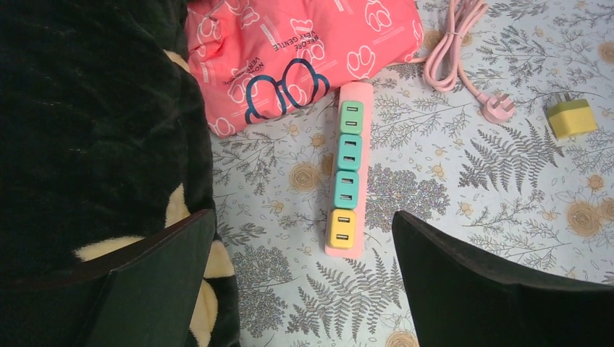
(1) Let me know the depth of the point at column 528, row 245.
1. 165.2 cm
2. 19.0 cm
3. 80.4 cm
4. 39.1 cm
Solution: 4
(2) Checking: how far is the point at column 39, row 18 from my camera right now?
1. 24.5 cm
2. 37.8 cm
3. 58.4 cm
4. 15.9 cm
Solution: 1
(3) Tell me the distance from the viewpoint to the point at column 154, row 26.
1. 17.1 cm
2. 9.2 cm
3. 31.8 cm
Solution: 3
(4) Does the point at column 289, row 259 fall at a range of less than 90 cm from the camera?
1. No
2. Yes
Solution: 2
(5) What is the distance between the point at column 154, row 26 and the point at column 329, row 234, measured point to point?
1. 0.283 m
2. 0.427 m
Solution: 1
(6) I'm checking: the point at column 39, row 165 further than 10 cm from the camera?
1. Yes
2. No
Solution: 1
